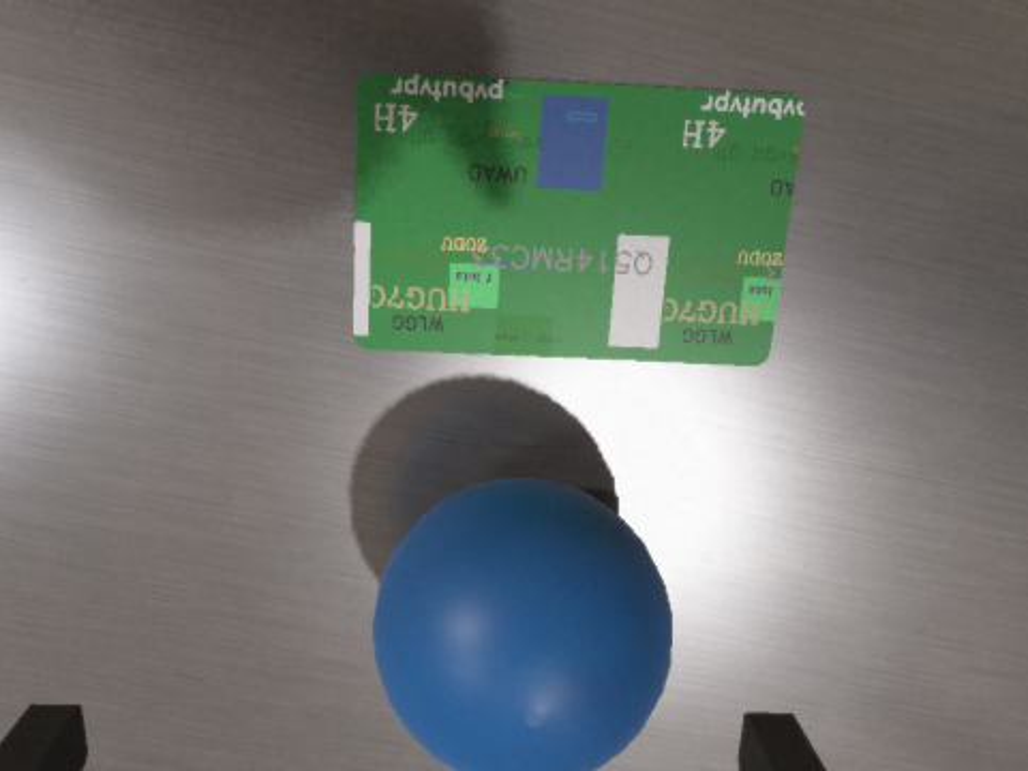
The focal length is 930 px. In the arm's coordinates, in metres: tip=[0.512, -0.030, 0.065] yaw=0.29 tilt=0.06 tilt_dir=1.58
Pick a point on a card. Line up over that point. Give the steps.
Card: at (570, 219)
Going straight down, the gripper lands at: (435, 409)
Error right in the image ≈ 0.027 m
Error up in the image ≈ 0.040 m
Image right, in the arm's axes = (cos(yaw), sin(yaw)) = (cos(0.29), sin(0.29)) = (0.958, 0.286)
Image up, in the arm's axes = (-sin(yaw), cos(yaw)) = (-0.286, 0.958)
Move = error right × image right + error up × image up = 0.027 × (0.958, 0.286) + 0.040 × (-0.286, 0.958) = (0.014, 0.046) m
Goal = tip + move = (0.512, -0.030) + (0.014, 0.046) = (0.526, 0.016) m
Length of the move = √(0.014² + 0.046²) = 0.048 m
Lined up to begin with (within 0.02 m)? 0.048 ≥ 0.02, so no
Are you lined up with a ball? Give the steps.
Ball: at (523, 630)
Going straight down, the gripper lands at: (435, 409)
Error right in the image ≈ 0.016 m
Error up in the image ≈ -0.020 m
Image right, in the arm's axes = (cos(yaw), sin(yaw)) = (cos(0.29), sin(0.29)) = (0.958, 0.286)
Image up, in the arm's axes = (-sin(yaw), cos(yaw)) = (-0.286, 0.958)
Move = error right × image right + error up × image up = 0.016 × (0.958, 0.286) + (-0.020) × (-0.286, 0.958) = (0.021, -0.015) m
Goal = tip + move = (0.512, -0.030) + (0.021, -0.015) = (0.533, -0.045) m
Length of the move = √(0.021² + (-0.015)²) = 0.026 m
Lined up (within 0.02 m)? 0.026 ≥ 0.02, so no
